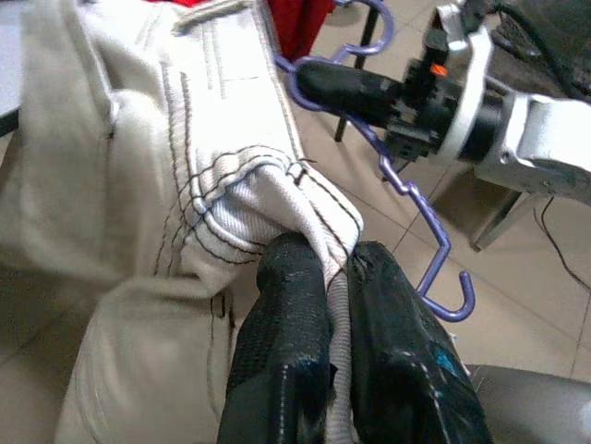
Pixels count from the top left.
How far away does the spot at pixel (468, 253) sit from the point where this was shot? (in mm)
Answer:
1085
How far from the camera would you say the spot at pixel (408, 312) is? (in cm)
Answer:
7
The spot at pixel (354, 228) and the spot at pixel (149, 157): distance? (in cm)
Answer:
6
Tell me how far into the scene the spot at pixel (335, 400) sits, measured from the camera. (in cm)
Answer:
7
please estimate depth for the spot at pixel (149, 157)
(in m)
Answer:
0.11
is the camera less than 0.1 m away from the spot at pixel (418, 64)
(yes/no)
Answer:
no
